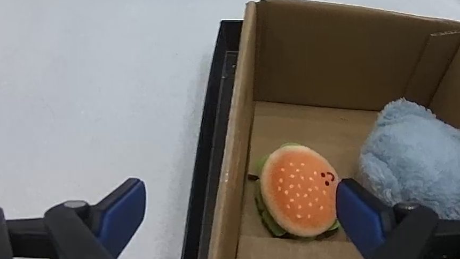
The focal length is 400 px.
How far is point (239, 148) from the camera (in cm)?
19.9
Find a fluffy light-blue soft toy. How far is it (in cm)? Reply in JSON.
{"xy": [426, 157], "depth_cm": 19.1}
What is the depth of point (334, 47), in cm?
26.8
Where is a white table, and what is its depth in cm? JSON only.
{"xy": [33, 66], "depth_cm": 37.0}
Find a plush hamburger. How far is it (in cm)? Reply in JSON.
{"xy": [300, 196], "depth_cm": 22.7}
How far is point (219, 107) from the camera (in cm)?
32.6
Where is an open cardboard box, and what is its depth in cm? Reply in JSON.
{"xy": [242, 108], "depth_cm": 20.5}
